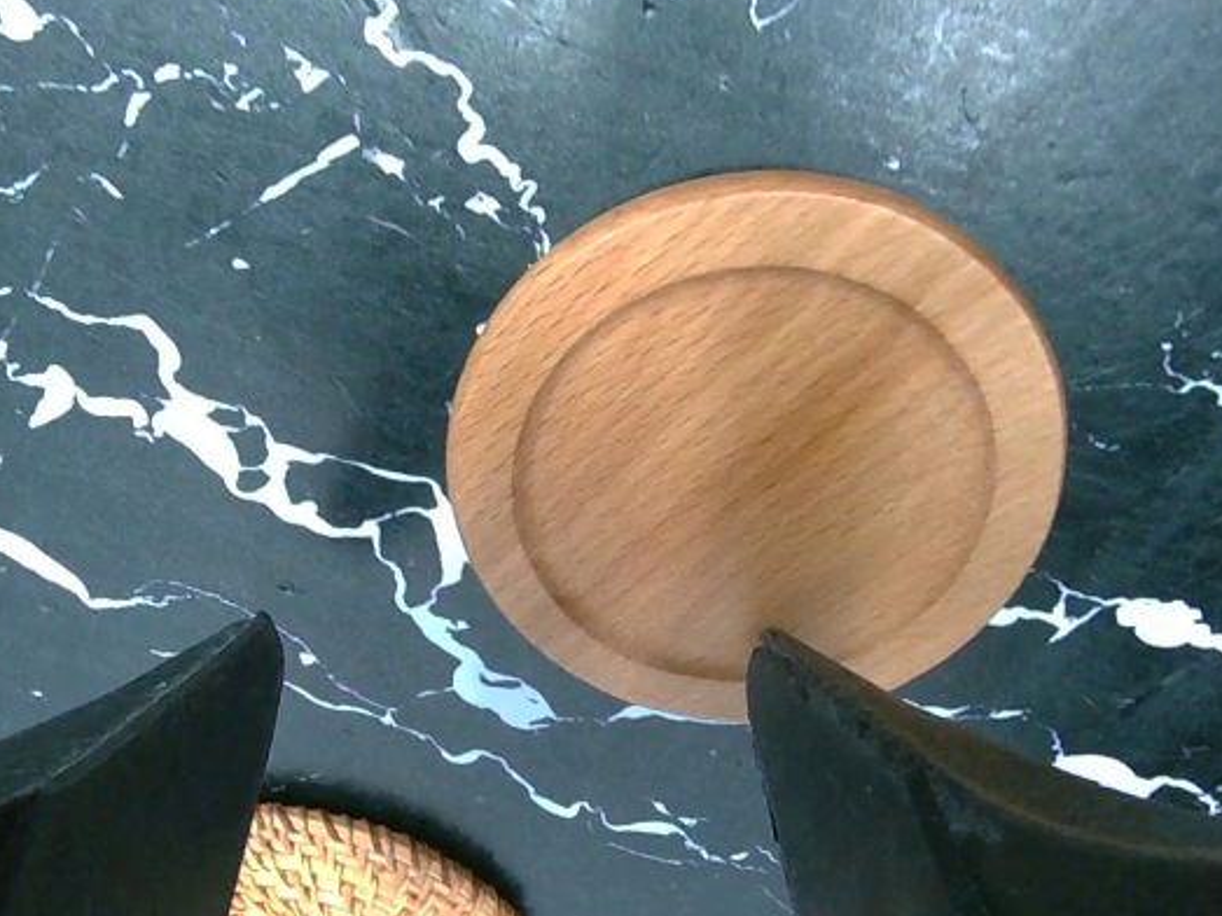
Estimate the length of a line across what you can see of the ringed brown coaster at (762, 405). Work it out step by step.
True size ~ 8.7 cm
Edge pixels: (453, 505), (1060, 378)
Size in the image = sqrt((1060 - 453)**2 + (505 - 378)**2) = 620 px
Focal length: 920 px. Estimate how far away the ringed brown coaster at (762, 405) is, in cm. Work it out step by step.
Distance = focal length * true size / size in the image = 920 * 8.7 / 620 = 12.9 cm
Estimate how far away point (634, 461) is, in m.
0.14
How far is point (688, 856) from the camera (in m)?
0.19
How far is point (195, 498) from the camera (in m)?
0.16
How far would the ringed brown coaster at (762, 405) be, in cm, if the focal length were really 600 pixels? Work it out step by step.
Distance = focal length * true size / size in the image = 600 * 8.7 / 620 = 8.4 cm
